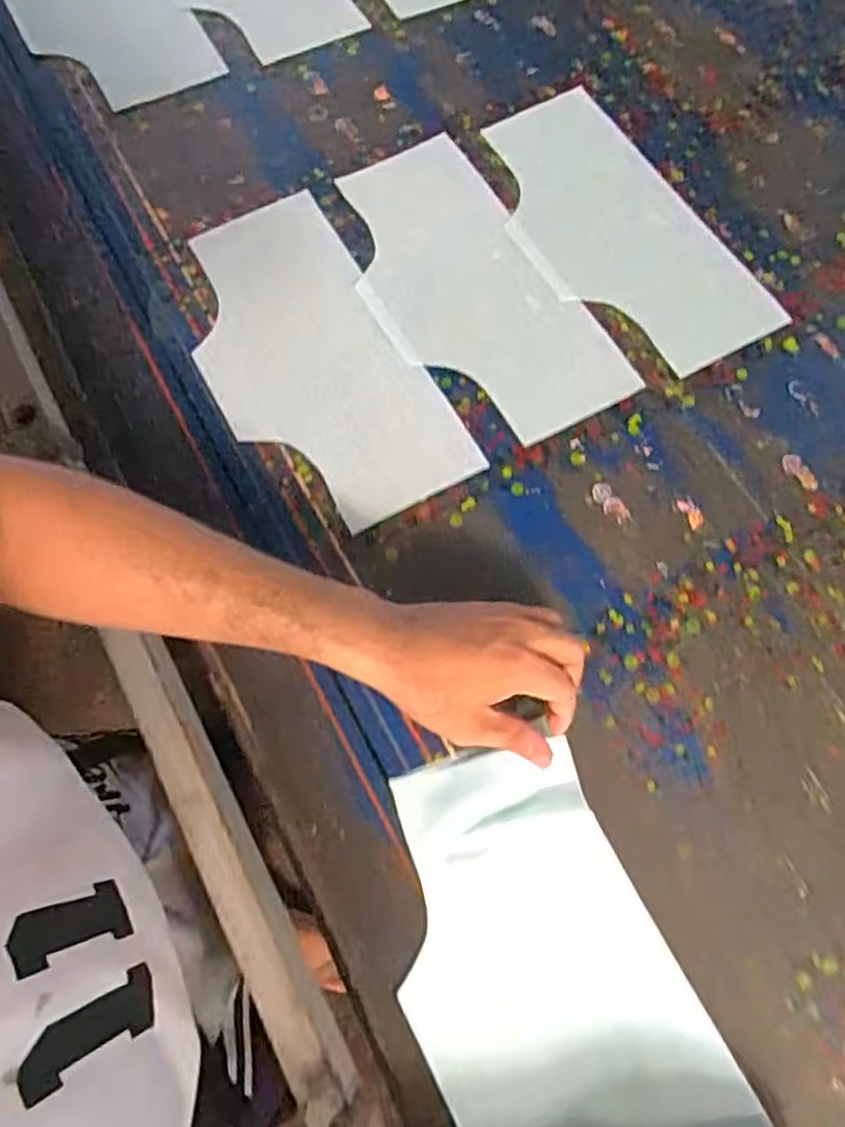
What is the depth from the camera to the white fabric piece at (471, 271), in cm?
63.3
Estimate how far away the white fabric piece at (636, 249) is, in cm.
65.9
